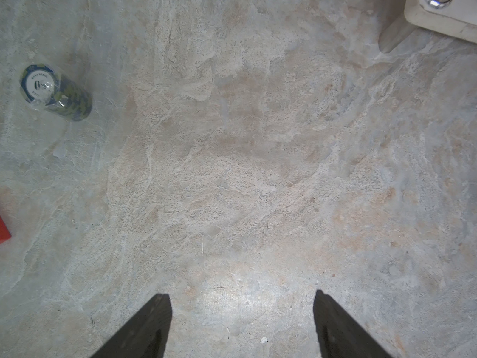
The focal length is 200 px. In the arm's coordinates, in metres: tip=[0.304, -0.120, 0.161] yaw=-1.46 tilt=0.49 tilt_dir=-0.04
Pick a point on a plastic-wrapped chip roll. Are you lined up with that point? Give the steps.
Plastic-wrapped chip roll: pixel (49, 92)
Going straight down, the gripper lands at: (234, 232)
Error right in the picture ≈ -0.177 m
Error up in the picture ≈ 0.136 m
Picture right, in the arm's axes = (cos(yaw), sin(yaw)) = (cos(-1.46), sin(-1.46)) = (0.111, -0.994)
Picture up, in the arm's axes = (-sin(yaw), cos(yaw)) = (0.994, 0.111)
Move = error right × picture right + error up × picture up = -0.177 × (0.111, -0.994) + 0.136 × (0.994, 0.111) = (0.116, 0.191) m
New position = tip + move = (0.304, -0.120) + (0.116, 0.191) = (0.420, 0.071) m
Length of the move = √(0.116² + 0.191²) = 0.223 m
Lined up (within 0.02 m)? 0.223 ≥ 0.02, so no
